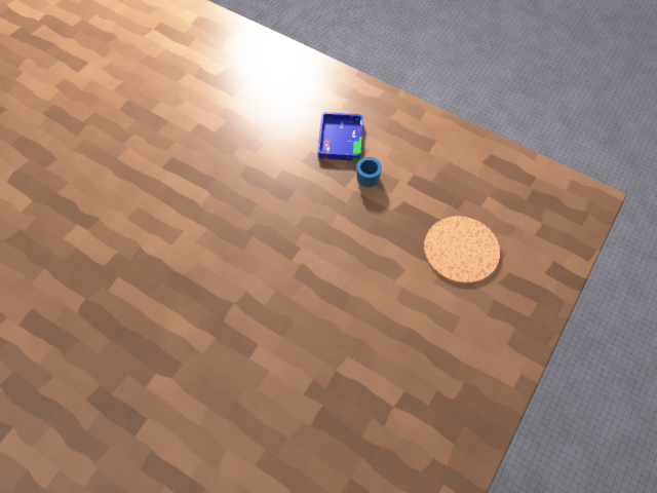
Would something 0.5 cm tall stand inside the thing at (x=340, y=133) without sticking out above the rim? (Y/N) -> Y.
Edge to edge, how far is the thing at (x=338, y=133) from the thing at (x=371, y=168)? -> 1.6 cm.
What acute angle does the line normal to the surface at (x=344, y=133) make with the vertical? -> 0°.
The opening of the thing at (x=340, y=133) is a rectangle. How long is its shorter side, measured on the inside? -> 5.2 cm.
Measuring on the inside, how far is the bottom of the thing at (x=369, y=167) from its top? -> 2.1 cm.
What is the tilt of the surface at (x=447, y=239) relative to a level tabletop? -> 0°.
